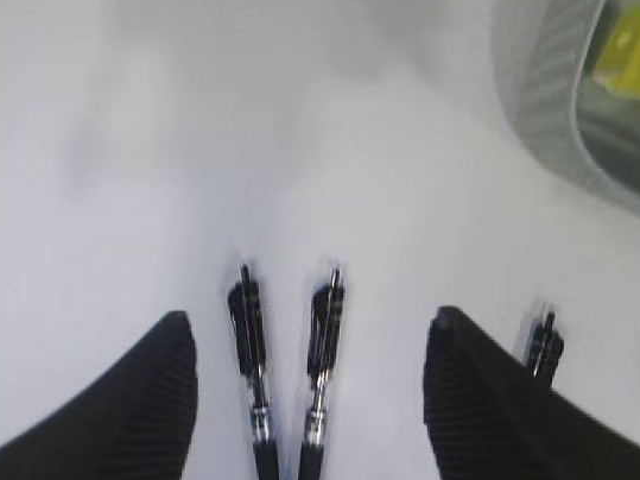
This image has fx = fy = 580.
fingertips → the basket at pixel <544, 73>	19 cm
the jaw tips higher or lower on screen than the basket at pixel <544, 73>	lower
